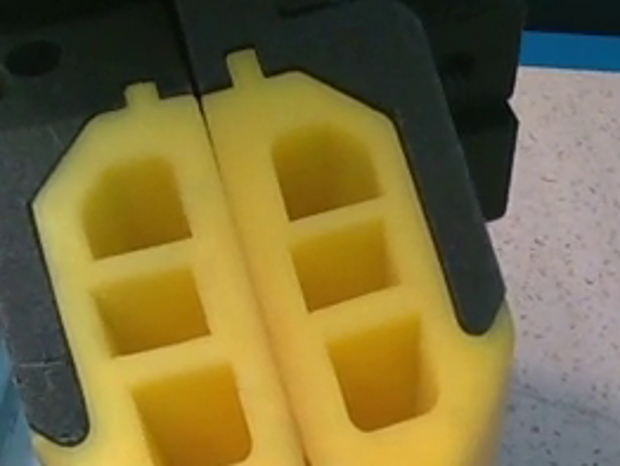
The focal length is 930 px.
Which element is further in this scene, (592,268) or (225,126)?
(592,268)

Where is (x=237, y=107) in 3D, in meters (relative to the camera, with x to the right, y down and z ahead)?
(-0.008, -0.013, 0.104)

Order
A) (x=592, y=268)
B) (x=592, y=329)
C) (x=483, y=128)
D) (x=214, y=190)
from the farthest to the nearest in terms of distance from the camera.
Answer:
(x=592, y=268), (x=592, y=329), (x=483, y=128), (x=214, y=190)

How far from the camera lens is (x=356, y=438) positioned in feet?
0.305

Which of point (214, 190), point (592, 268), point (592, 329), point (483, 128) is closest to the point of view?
point (214, 190)

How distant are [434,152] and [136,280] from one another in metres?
0.035

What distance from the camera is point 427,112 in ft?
0.344

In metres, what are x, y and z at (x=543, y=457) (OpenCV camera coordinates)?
(0.092, 0.089, 0.354)

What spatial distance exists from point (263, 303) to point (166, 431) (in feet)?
0.055

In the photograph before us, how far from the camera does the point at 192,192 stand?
100 mm

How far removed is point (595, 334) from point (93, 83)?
34.7cm

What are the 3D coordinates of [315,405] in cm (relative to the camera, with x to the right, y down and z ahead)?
(0.1, 1.8, 9.3)

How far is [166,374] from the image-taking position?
0.092 meters

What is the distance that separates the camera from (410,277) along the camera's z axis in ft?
0.326

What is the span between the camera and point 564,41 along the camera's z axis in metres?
0.671

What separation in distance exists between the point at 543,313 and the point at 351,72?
0.338m

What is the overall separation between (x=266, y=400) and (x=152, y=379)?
0.011 meters

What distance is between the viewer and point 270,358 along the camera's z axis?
94 mm

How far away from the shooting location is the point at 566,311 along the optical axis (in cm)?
42.5

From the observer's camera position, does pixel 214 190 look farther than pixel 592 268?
No

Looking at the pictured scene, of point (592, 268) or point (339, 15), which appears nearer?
point (339, 15)

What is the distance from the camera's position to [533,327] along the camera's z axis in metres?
0.415
